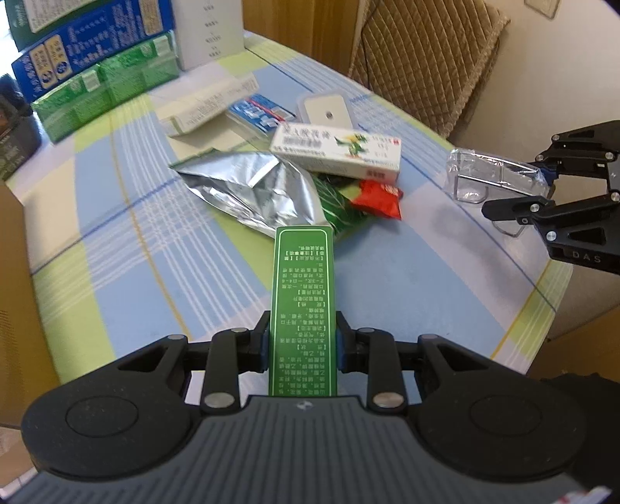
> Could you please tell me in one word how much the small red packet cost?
Unknown
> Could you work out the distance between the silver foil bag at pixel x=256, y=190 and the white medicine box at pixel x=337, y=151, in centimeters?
8.6 centimetres
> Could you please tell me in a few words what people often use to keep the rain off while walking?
An umbrella or raincoat
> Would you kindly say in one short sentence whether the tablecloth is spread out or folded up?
The tablecloth is spread out over the table.
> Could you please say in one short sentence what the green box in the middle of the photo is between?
It is between the two black jaws of the gripper.
